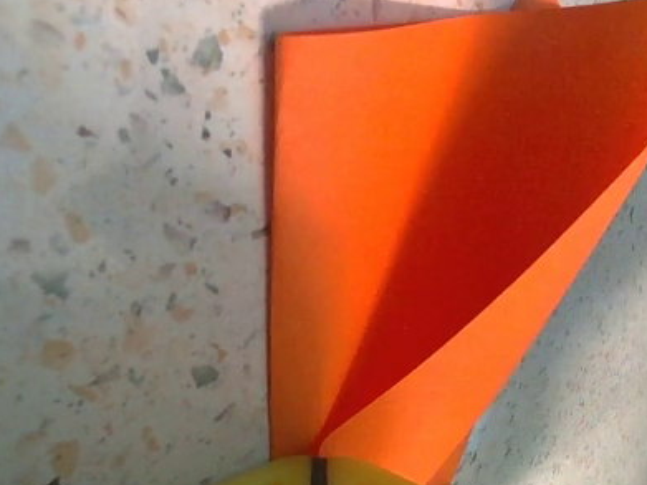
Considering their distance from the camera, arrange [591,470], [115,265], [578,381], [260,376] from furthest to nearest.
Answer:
[591,470] → [578,381] → [260,376] → [115,265]

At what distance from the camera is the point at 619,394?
27.2cm

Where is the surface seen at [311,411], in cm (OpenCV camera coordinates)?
(-0.2, 2.3, 8.9)

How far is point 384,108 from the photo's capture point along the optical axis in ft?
0.269

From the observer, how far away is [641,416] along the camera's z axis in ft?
1.101

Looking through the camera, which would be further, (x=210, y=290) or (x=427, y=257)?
(x=427, y=257)

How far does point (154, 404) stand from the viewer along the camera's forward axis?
6.9cm

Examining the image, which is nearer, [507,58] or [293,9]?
[293,9]

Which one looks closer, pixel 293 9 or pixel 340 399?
pixel 293 9

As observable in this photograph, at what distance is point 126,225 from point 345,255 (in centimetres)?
3.2

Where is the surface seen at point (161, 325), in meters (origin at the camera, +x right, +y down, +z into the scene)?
(-0.017, 0.009, 0.066)

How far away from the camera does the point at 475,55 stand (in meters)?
0.094

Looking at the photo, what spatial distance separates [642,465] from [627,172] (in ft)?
1.167

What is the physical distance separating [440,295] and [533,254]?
17 millimetres

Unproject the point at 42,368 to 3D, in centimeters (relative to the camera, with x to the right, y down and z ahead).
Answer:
(-2.5, 1.1, 5.7)

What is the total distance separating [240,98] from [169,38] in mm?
11

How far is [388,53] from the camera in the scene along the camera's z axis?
80 millimetres

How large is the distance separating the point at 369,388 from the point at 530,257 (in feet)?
0.105

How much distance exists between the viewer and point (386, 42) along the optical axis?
8.0cm

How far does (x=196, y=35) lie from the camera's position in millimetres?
61

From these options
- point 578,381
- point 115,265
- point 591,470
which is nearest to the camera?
point 115,265

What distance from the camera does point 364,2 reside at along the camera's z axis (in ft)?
0.257
